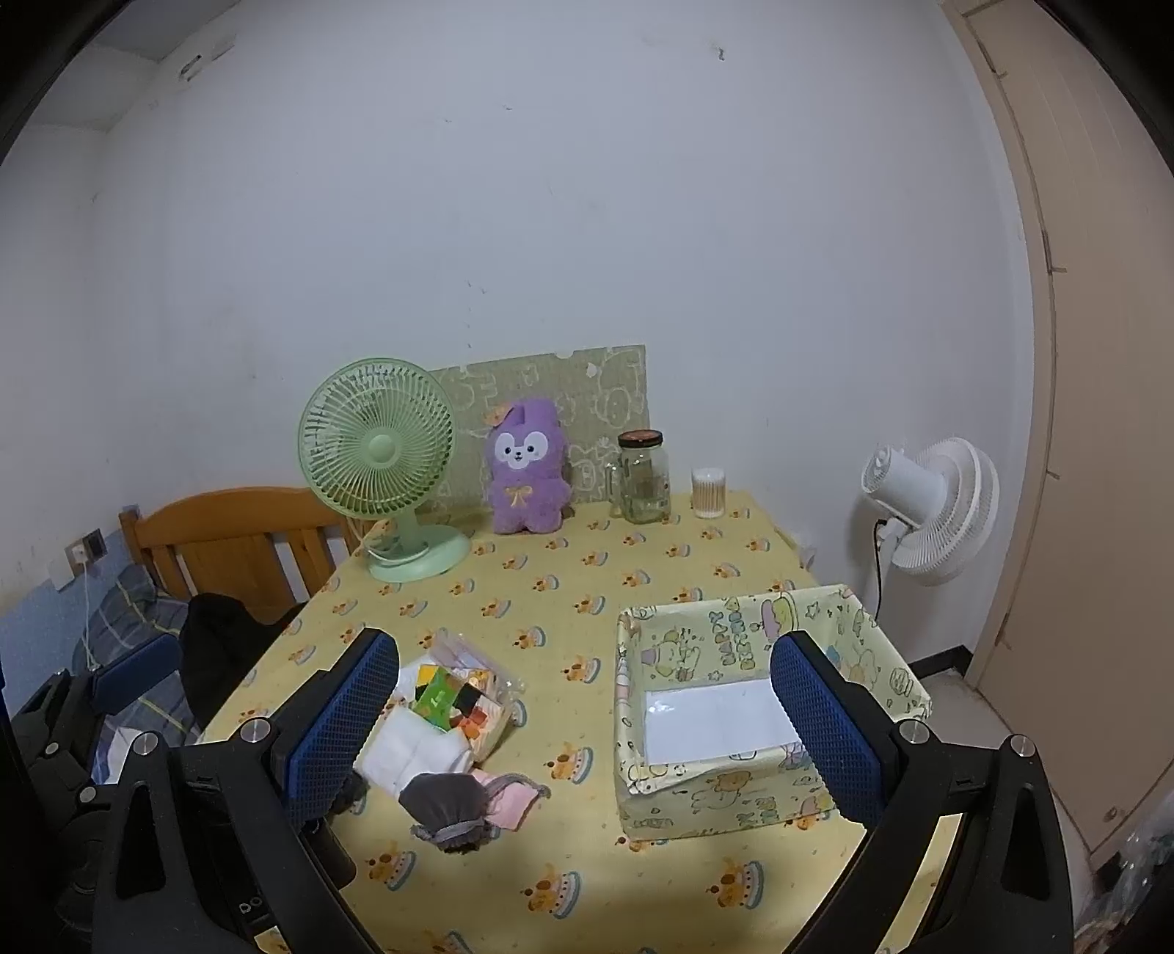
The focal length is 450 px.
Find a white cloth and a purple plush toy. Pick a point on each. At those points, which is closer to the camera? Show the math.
White cloth: at (405, 746), depth ≈ 30.1 cm
Purple plush toy: at (527, 494), depth ≈ 72.7 cm
Comparison: 30.1 < 72.7
Closer to the camera: white cloth
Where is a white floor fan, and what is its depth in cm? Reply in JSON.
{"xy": [939, 498], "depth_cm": 63.2}
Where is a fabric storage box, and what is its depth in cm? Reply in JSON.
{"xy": [727, 759], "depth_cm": 20.3}
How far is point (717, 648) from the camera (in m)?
0.349
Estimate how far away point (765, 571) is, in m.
0.554
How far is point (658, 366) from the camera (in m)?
0.767
